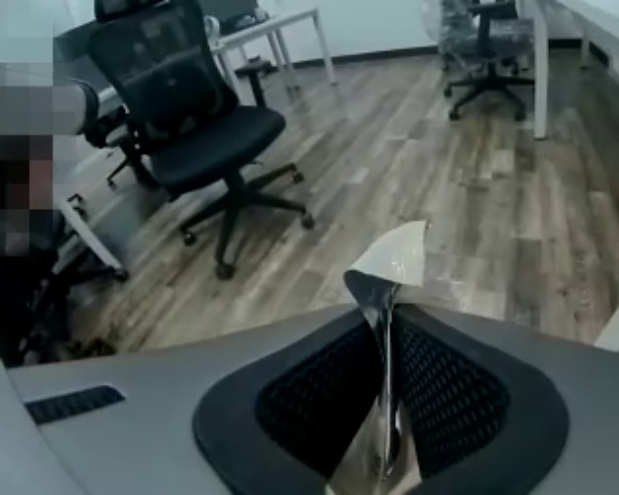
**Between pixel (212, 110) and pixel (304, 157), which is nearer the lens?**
pixel (212, 110)

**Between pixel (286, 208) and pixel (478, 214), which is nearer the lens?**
pixel (478, 214)

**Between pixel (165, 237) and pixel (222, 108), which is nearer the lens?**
pixel (222, 108)

